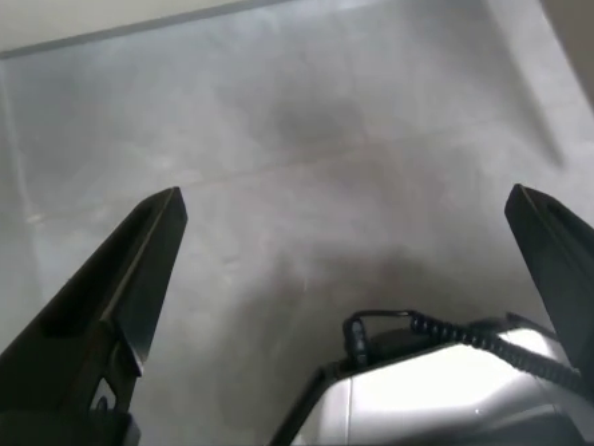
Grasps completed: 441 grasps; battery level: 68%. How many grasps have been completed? 441 grasps have been completed.
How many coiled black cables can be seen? There is one coiled black cable.
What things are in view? I can see a grey tiled floor, two dark gripper fingers, and a shiny silver and black object with a coiled black cable.
Quick one: depth of the floor at <331, 97>? Tell me briefly. Looks like 68.5cm.
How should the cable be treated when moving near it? Avoid snagging or pulling it.
